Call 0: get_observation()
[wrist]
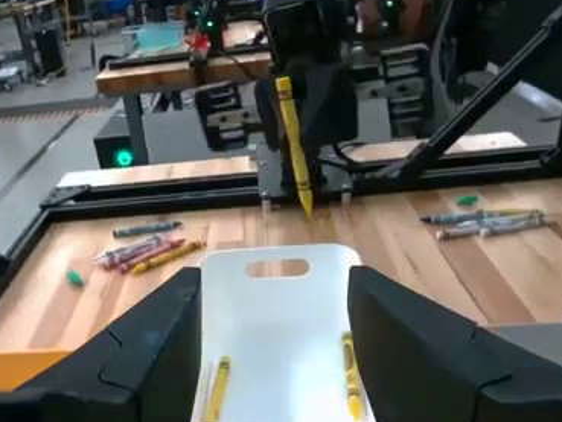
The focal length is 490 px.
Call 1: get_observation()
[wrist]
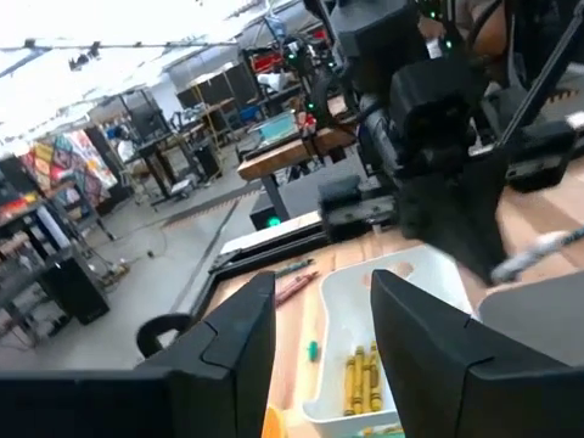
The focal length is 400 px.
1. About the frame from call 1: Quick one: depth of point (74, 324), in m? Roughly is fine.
3.4 m
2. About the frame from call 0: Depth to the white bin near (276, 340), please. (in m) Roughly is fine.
0.5 m
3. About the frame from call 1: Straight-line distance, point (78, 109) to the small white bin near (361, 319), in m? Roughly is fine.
5.6 m
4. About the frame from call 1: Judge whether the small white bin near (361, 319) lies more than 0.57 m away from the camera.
no
